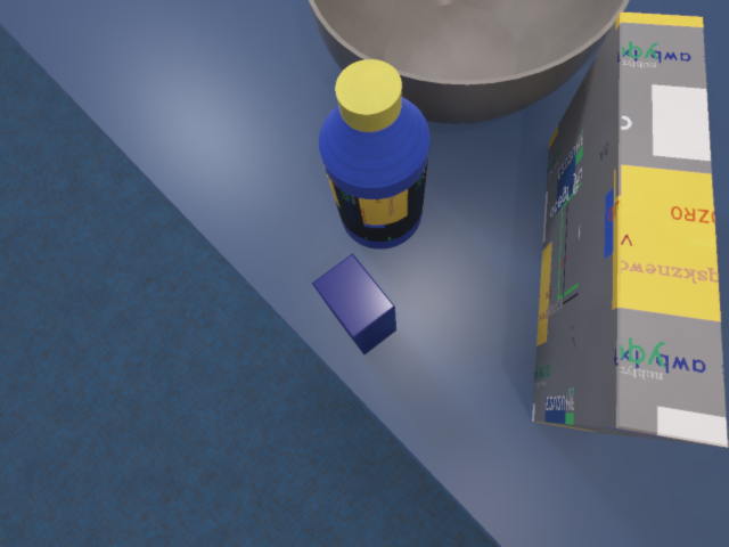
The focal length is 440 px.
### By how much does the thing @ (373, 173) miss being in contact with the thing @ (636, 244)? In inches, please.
3.3 inches

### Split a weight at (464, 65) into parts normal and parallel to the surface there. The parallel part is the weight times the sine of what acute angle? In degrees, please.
0 degrees

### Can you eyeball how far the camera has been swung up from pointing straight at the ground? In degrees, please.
18 degrees

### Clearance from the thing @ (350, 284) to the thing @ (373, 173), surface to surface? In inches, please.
1.2 inches

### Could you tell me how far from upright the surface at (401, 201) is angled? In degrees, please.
0 degrees

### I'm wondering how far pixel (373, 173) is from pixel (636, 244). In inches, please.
4.8 inches

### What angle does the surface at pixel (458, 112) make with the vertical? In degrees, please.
13 degrees

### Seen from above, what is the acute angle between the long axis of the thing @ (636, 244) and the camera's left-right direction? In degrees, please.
80 degrees

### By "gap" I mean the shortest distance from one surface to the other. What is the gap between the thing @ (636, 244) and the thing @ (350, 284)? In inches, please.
3.6 inches

